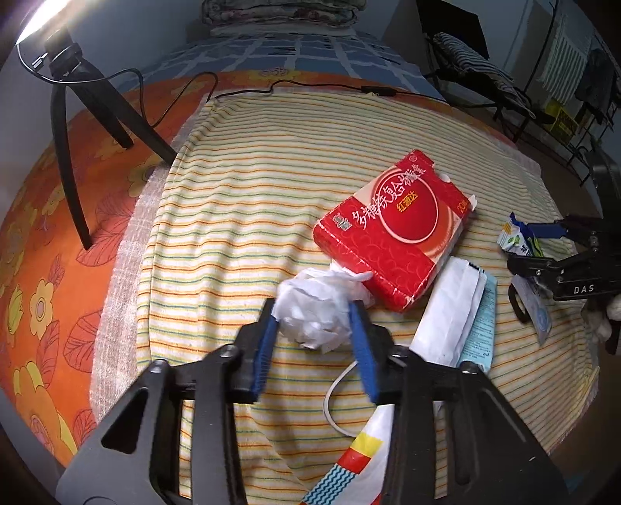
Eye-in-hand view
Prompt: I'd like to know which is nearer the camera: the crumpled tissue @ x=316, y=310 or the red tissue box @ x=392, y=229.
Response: the crumpled tissue

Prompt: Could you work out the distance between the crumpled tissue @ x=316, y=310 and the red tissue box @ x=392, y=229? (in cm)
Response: 7.4 cm

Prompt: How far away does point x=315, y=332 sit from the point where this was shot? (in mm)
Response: 104 mm

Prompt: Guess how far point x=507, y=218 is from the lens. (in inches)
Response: 7.8 in

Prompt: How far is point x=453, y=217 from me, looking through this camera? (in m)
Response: 0.158 m

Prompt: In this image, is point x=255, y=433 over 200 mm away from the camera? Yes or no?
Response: no

